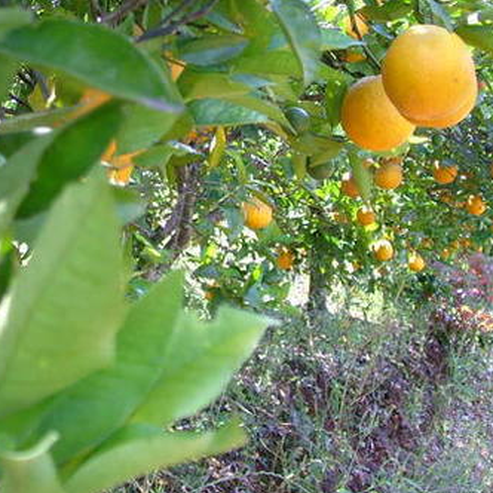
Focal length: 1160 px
### What's the distance to the green leaf at pixel (57, 306) from the camera position? [millimeters] Roughly is fine.
394 millimetres

